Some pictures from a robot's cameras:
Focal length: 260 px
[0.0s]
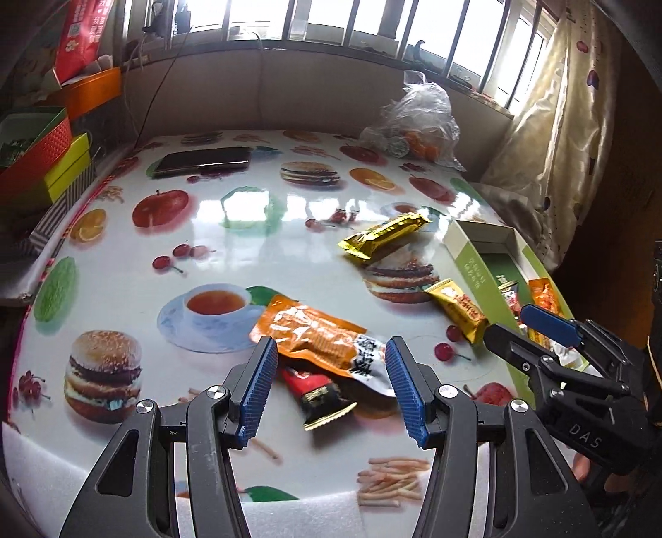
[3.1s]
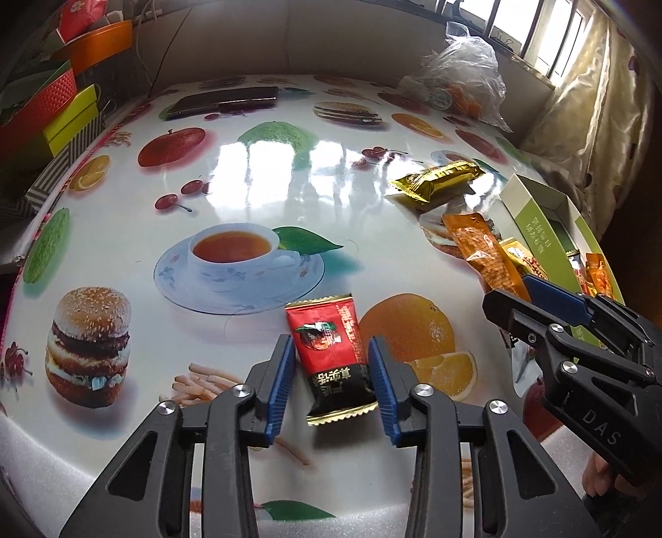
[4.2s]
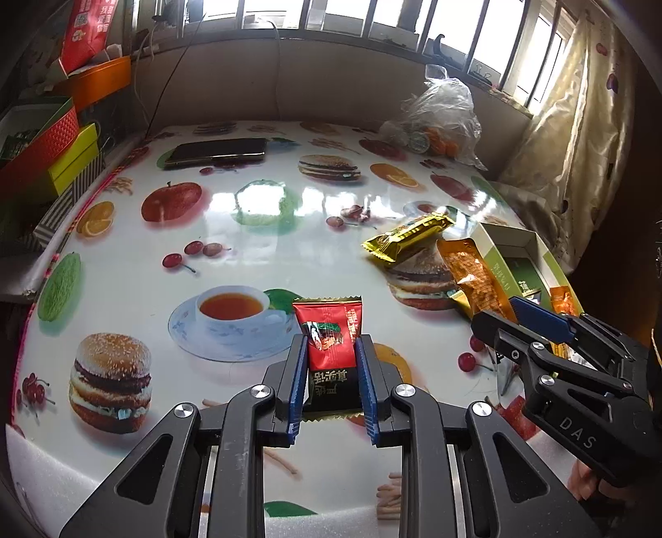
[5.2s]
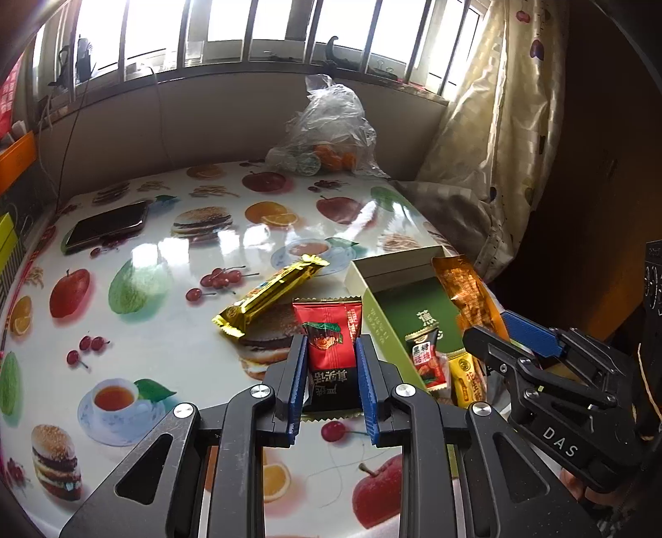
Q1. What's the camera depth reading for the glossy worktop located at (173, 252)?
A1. Somewhere near 28.5 cm.

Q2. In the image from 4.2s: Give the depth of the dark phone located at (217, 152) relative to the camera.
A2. Its depth is about 33.2 cm.

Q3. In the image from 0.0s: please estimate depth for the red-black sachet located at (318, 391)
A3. The camera is 16.0 cm from the red-black sachet located at (318, 391).

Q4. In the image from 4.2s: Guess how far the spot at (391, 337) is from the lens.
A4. That's 20.0 cm.

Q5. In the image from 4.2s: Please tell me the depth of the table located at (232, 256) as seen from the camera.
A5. Roughly 22.4 cm from the viewpoint.

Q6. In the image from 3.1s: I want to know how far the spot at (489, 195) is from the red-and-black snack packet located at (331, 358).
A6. Best guess: 25.3 cm.

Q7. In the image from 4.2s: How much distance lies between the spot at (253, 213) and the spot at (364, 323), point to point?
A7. approx 16.6 cm

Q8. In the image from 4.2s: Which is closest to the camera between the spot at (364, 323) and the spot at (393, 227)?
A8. The spot at (364, 323) is nearer the lens.

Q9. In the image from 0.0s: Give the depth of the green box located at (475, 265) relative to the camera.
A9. Maybe 25.5 cm.

